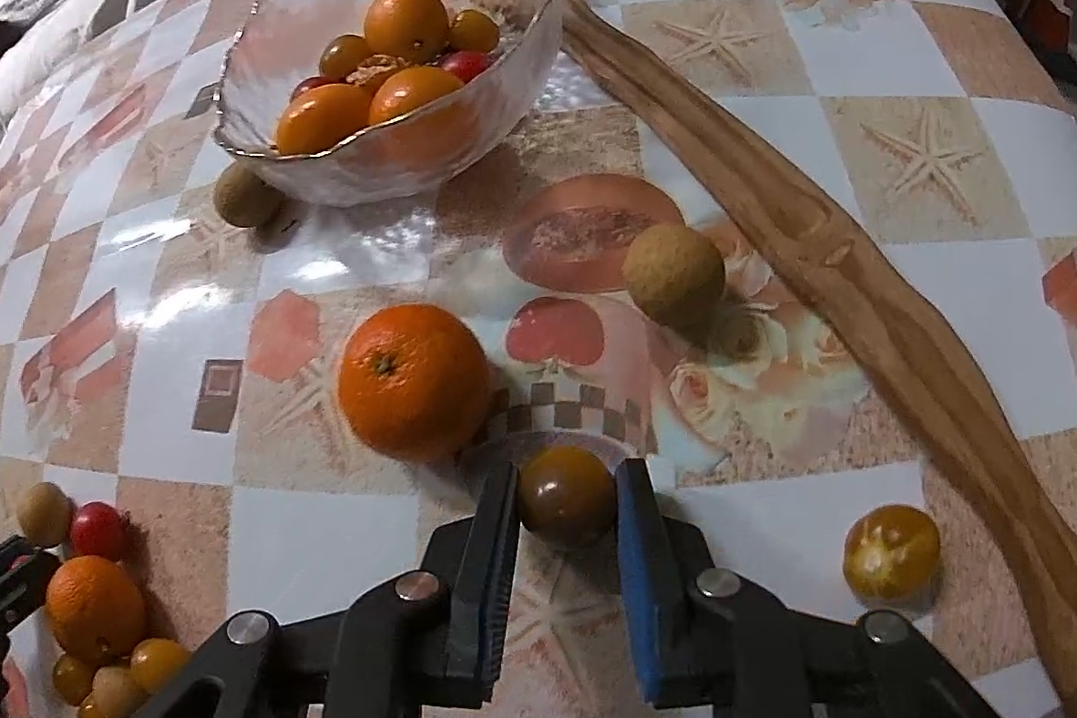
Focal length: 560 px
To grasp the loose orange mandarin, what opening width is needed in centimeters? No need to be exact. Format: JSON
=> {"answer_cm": 4}
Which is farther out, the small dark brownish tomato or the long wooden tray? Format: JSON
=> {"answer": "long wooden tray"}
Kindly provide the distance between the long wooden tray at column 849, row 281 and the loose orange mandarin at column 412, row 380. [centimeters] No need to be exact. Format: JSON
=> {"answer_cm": 11}
